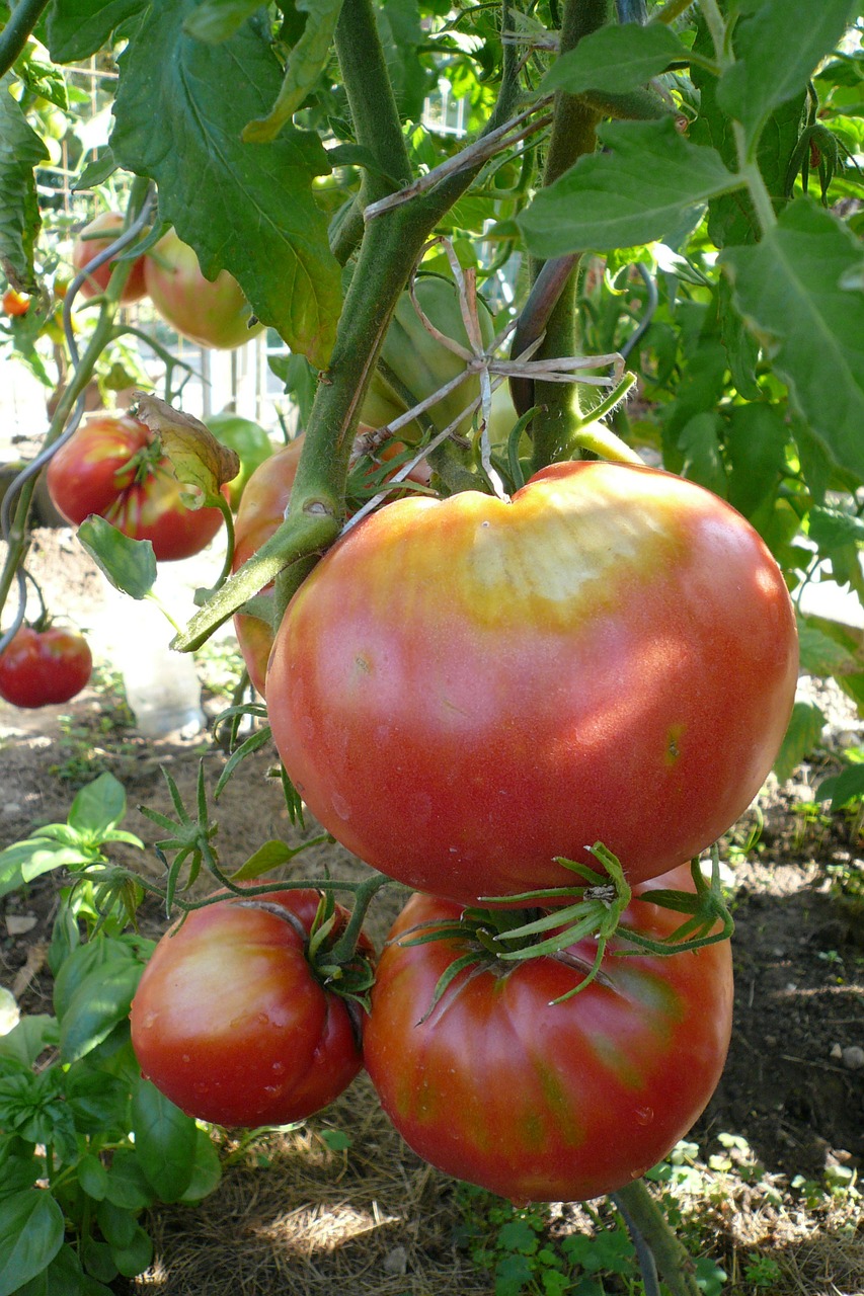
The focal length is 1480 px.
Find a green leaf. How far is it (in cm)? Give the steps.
Pixel: (625, 189)
Opposite edges: (525, 234), (716, 153)
Span in pixels = √((716 - 525)² + (234 - 153)²) = 207 px
Actual span ≈ 4.8 cm
Distance from the camera = focal length · actual span / span in pixels = 1480 · 4.8 / 207 = 34.3 cm
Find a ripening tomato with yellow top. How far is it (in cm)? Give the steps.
Pixel: (535, 679)
Opposite edges: (273, 737), (791, 625)
Span in pixels = √((791 - 273)² + (737 - 625)²) = 530 px
Actual span ≈ 14.0 cm
Distance from the camera = focal length · actual span / span in pixels = 1480 · 14.0 / 530 = 39.1 cm
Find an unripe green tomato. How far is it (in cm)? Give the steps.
Pixel: (425, 360)
Opposite edges: (401, 439), (449, 280)
Span in pixels = √((449 - 401)² + (439 - 280)²) = 166 px
Actual span ≈ 5.9 cm
Distance from the camera = focal length · actual span / span in pixels = 1480 · 5.9 / 166 = 52.6 cm
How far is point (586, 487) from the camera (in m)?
0.41
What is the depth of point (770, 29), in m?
0.34
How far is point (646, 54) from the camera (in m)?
0.35
